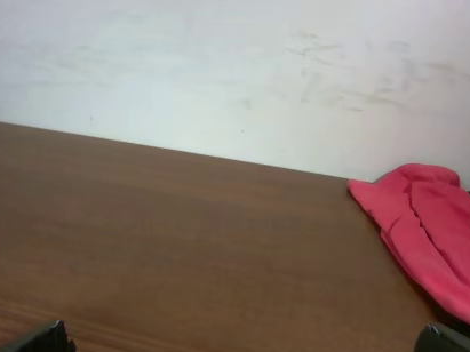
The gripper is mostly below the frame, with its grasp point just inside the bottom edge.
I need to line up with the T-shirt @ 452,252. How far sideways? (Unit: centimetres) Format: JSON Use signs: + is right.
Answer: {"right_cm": 24.6}
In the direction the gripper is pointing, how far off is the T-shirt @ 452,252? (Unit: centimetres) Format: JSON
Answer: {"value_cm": 30.4}
